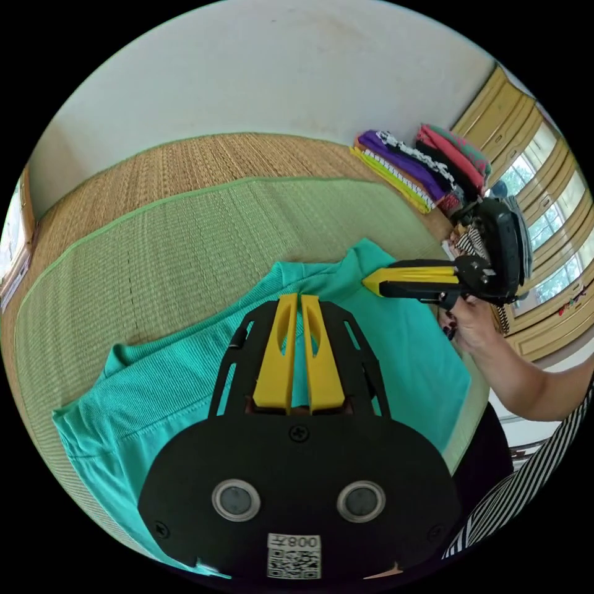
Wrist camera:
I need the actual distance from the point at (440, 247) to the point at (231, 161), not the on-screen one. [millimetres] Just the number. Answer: 695
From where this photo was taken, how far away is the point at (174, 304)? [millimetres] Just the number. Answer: 176
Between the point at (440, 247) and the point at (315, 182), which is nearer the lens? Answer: point at (315, 182)
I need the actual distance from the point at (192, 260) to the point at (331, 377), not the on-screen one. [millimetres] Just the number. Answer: 225
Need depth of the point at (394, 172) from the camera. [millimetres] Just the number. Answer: 544
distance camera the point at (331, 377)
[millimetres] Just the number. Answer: 71
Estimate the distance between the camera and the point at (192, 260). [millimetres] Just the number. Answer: 204
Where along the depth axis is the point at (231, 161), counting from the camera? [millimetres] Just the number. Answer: 307
